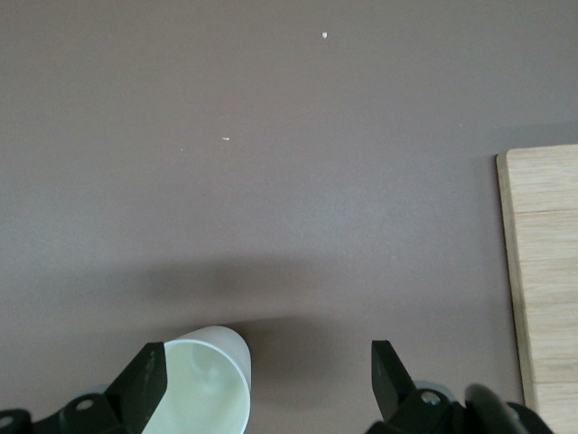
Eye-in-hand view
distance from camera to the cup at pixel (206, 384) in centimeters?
I'd say 28.3 cm.
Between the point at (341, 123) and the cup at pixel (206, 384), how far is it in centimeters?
Roughly 24.4 cm in a straight line.
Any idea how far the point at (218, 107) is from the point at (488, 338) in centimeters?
That's roughly 29.5 cm.
